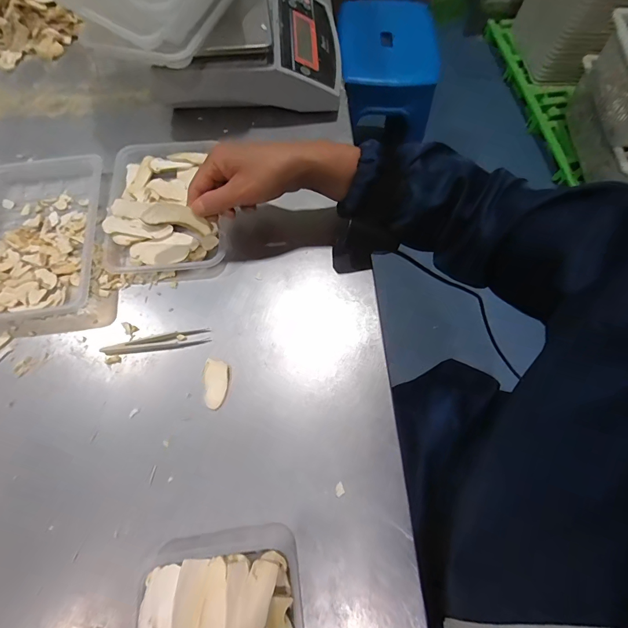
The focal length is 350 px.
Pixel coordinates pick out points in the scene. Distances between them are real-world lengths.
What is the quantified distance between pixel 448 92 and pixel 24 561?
1.792 metres

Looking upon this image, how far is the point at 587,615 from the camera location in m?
0.189

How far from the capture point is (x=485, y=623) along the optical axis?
23.0 centimetres

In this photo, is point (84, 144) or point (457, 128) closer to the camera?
point (84, 144)

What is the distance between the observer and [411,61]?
97.8 centimetres

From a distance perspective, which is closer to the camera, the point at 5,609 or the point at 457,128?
the point at 5,609

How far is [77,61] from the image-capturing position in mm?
508

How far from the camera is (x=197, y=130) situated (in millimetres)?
478

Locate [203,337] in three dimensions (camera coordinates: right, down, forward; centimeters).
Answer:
(-12.0, 2.5, 37.7)

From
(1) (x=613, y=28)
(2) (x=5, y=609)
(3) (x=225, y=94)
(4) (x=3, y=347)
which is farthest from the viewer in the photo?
(1) (x=613, y=28)

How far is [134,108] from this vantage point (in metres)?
0.491

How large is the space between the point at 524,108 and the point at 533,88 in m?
0.355

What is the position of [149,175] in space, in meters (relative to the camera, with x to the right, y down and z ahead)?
(-0.203, -0.172, 0.430)

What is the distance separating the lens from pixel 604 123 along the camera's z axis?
123.9cm

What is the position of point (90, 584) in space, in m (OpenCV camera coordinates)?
(-0.209, 0.253, 0.326)

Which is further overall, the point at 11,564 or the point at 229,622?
the point at 11,564

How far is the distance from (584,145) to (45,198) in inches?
70.21

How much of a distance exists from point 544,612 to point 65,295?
1.593 ft

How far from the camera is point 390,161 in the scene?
0.334m

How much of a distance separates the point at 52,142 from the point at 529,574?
0.669 m

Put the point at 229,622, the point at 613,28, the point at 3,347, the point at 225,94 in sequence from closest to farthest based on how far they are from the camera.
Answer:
1. the point at 229,622
2. the point at 3,347
3. the point at 225,94
4. the point at 613,28

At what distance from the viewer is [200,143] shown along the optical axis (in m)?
0.453

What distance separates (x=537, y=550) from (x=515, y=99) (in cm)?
167.0
